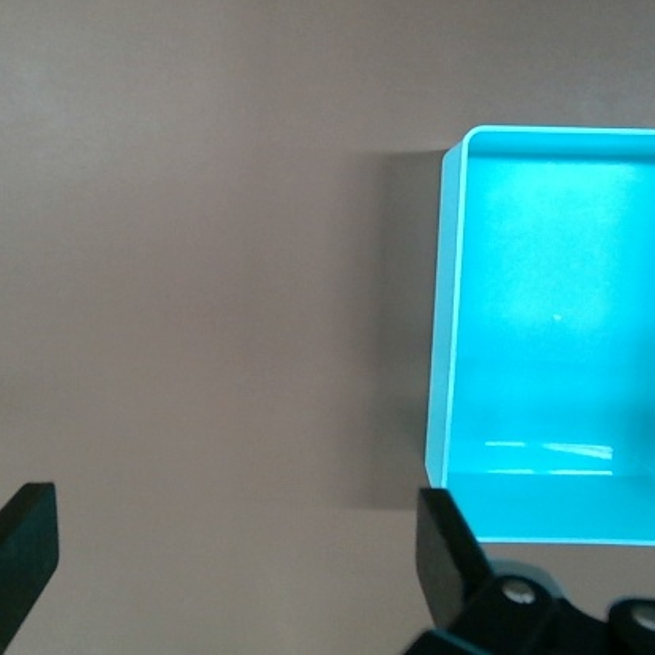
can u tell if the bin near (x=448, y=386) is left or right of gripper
Right, I think.
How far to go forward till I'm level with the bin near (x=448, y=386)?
29.6 cm in the pointing direction.
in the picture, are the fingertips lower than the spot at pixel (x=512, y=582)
No.
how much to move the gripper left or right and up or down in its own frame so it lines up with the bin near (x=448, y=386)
Move the gripper 13.9 cm right and 5.8 cm down.
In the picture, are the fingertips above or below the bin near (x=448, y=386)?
In the picture, the fingertips are below the bin near (x=448, y=386).
